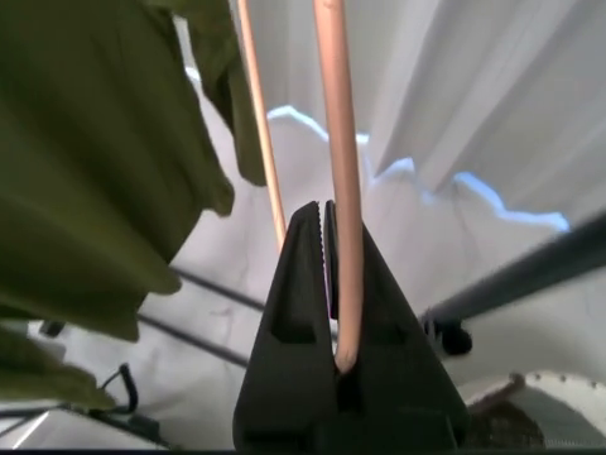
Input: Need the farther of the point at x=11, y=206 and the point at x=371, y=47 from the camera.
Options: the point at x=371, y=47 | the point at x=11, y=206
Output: the point at x=371, y=47
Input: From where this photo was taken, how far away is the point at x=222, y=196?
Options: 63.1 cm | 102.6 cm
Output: 63.1 cm
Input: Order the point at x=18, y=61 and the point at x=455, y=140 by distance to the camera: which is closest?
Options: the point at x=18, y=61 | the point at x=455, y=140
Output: the point at x=18, y=61
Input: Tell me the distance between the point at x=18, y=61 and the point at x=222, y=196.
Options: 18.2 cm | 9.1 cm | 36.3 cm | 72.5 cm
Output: 36.3 cm
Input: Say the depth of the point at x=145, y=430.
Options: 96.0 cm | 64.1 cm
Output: 96.0 cm
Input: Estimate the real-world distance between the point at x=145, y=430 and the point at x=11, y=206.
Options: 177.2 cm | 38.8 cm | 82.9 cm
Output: 82.9 cm
